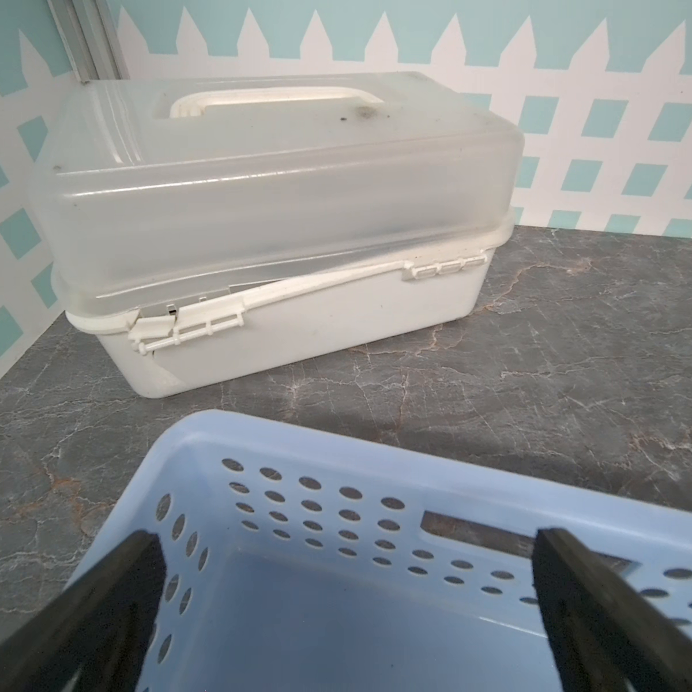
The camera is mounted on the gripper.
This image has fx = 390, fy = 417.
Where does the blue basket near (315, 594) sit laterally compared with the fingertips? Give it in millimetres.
12mm to the left
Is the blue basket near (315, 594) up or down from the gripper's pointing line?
down
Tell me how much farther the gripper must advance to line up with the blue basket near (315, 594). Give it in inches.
approximately 1.7in
